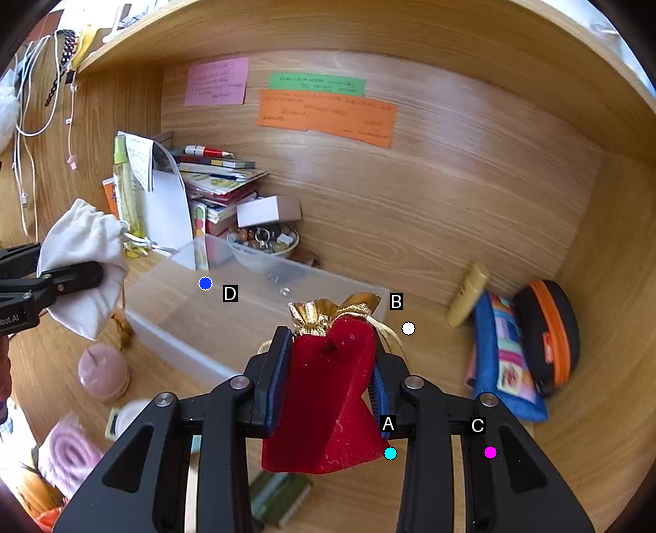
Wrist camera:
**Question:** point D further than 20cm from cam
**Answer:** yes

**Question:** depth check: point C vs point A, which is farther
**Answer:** point A

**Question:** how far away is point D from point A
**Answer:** 32.4cm

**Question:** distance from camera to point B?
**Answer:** 33.6cm

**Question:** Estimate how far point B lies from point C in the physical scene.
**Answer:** 30.3cm

